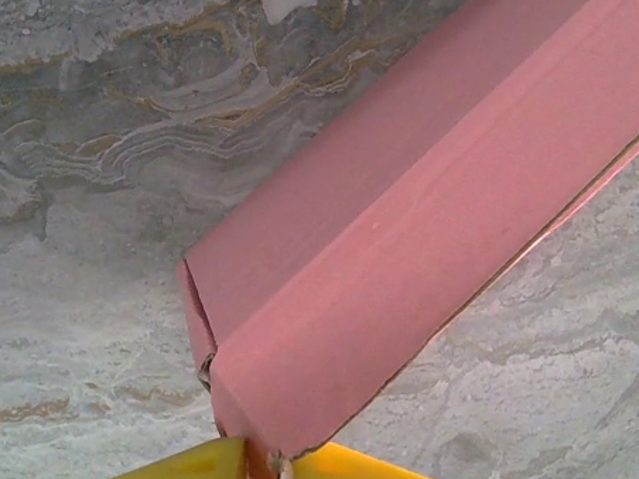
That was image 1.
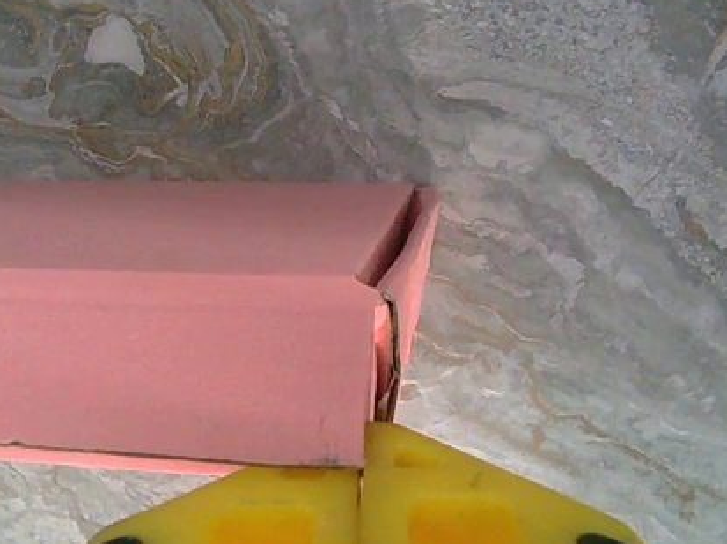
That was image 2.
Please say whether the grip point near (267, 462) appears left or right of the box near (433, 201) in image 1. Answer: left
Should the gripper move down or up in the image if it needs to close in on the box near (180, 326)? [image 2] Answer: up
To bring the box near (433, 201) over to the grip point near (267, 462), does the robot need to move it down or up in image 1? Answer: down
